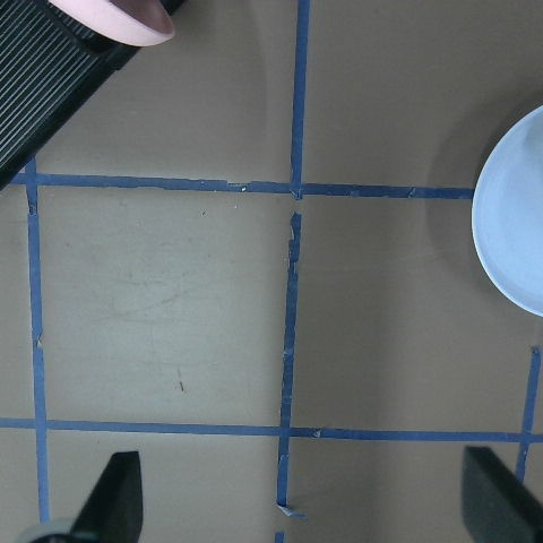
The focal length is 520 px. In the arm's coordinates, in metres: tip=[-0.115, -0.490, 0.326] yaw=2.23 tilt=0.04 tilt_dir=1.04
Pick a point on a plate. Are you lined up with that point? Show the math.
Plate: pixel (542, 243)
Going straight down, the gripper lands at: (267, 283)
Offset right in the image ≈ 0.253 m
Offset up in the image ≈ 0.031 m
Image right, in the arm's axes = (cos(yaw), sin(yaw)) = (cos(2.23), sin(2.23)) = (-0.612, 0.790)
Image up, in the arm's axes = (-sin(yaw), cos(yaw)) = (-0.790, -0.612)
Move = offset right × image right + offset up × image up = 0.253 × (-0.612, 0.790) + 0.031 × (-0.790, -0.612) = (-0.179, 0.181) m
New position = tip + move = (-0.115, -0.490) + (-0.179, 0.181) = (-0.294, -0.309) m
Distance to move = √((-0.179)² + 0.181²) = 0.255 m
Lined up (within 0.02 m)? 0.255 ≥ 0.02, so no
